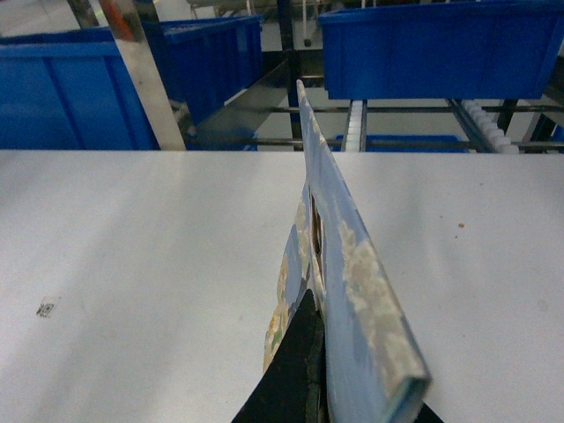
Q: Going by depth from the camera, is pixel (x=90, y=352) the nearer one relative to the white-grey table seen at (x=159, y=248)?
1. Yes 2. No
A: 1.
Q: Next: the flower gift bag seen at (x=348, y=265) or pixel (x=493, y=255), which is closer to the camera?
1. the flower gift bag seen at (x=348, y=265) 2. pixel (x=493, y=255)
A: 1.
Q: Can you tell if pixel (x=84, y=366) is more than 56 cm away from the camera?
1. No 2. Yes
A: 1.
